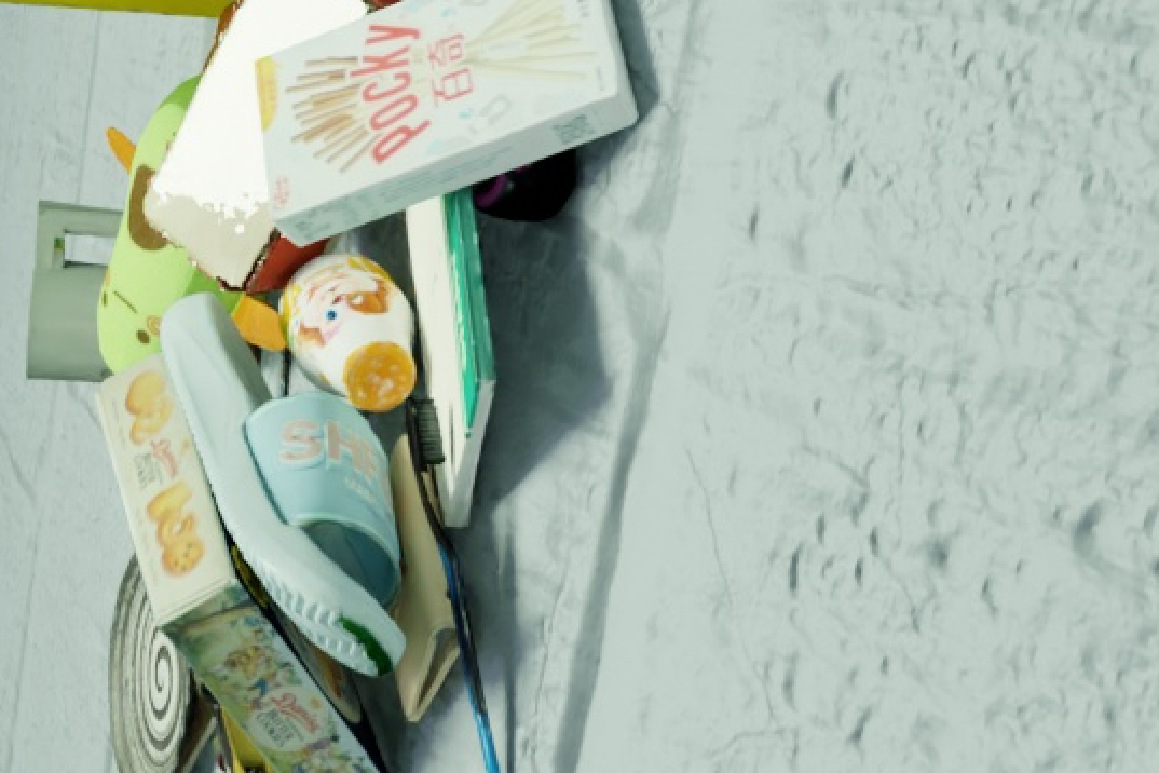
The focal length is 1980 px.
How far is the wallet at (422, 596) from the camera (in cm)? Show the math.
Endpoints: (408, 435), (410, 722)
Physical size ≈ 13.6 cm
Size in the image = √((410 - 408)² + (722 - 435)²) = 287 px
Depth = focal length × physical size / size in the image = 1980 × 13.6 / 287 = 93.8 cm
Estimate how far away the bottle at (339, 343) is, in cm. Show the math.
Endpoints: (363, 255), (363, 413)
Physical size ≈ 7.7 cm
Size in the image = 413 - 255 = 158 px
Depth = focal length × physical size / size in the image = 1980 × 7.7 / 158 = 96.5 cm
